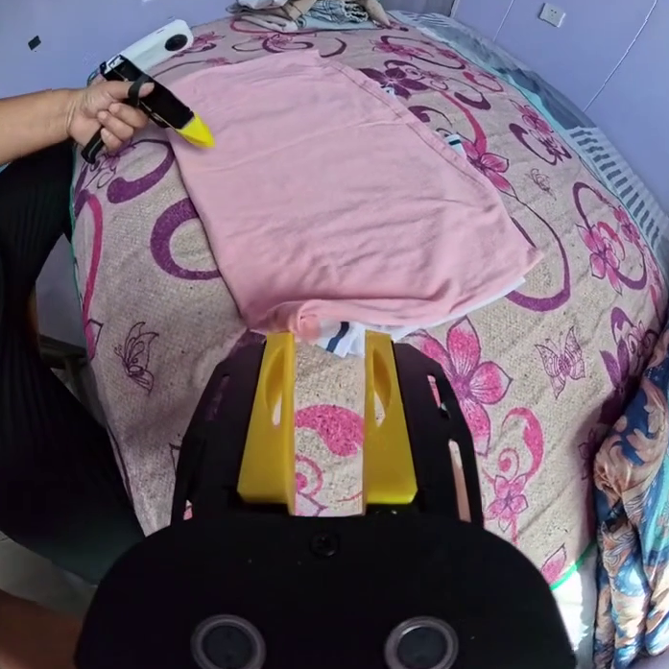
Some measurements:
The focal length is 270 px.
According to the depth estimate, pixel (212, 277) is 26 centimetres from the camera.
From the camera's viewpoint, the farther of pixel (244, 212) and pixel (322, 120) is pixel (322, 120).
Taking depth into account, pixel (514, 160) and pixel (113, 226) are 66 centimetres apart.
